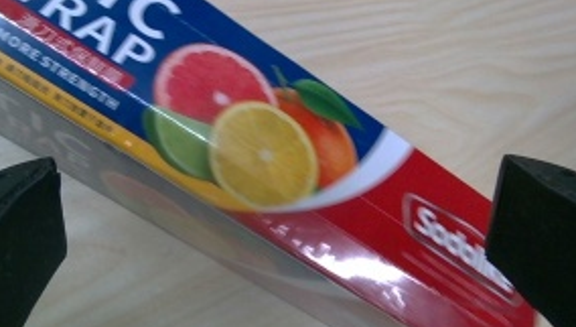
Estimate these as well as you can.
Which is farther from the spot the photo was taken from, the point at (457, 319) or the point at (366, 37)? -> the point at (366, 37)
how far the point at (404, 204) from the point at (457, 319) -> ~35 mm
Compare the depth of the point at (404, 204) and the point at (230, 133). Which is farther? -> the point at (404, 204)
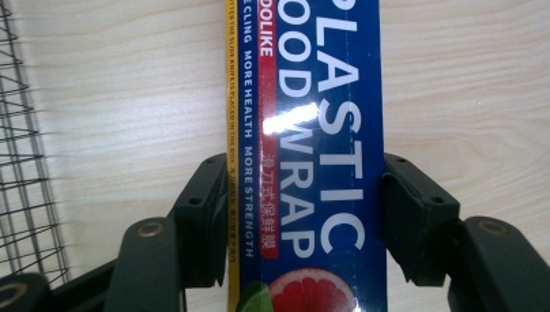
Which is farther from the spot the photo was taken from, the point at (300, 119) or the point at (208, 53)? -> the point at (208, 53)
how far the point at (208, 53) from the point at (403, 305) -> ~208 mm
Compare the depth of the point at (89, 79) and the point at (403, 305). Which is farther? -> the point at (403, 305)
